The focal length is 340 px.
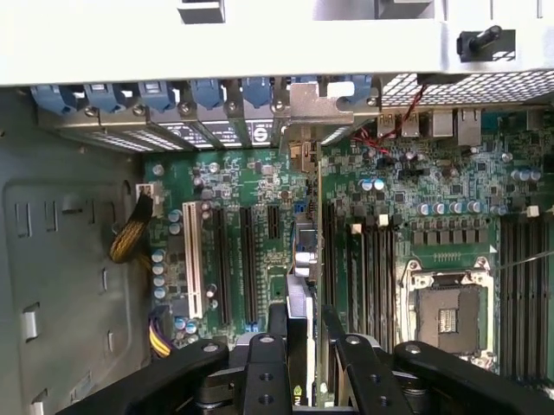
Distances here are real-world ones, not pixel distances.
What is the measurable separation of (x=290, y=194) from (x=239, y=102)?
0.121 meters

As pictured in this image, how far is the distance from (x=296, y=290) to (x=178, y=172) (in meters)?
0.153

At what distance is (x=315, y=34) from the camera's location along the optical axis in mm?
106

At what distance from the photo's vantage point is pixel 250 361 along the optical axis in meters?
0.093

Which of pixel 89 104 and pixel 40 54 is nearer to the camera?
pixel 40 54

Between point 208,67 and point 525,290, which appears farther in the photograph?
point 525,290

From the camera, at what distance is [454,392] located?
0.286 feet

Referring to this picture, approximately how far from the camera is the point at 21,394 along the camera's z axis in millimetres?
132

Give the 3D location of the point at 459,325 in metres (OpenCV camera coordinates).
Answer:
(0.146, 0.091, 0.269)

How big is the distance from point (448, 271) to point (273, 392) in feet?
0.765

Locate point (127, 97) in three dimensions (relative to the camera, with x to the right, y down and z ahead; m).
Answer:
(-0.064, -0.049, 0.145)

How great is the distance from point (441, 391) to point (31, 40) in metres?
0.156

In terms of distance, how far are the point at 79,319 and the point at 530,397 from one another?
18.8 centimetres

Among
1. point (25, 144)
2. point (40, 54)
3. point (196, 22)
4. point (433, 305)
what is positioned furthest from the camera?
point (433, 305)

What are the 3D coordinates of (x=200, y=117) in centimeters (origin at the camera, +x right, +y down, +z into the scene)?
(-3.3, -4.1, 14.9)

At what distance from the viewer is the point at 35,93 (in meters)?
0.130

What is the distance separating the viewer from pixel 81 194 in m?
0.182

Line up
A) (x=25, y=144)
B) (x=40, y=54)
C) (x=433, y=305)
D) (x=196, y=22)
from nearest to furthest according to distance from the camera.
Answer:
(x=40, y=54) → (x=25, y=144) → (x=196, y=22) → (x=433, y=305)

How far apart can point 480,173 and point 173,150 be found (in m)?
0.237

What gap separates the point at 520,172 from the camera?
258mm

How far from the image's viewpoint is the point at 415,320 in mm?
268

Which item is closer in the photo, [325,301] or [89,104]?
[89,104]

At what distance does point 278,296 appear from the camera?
26.5cm
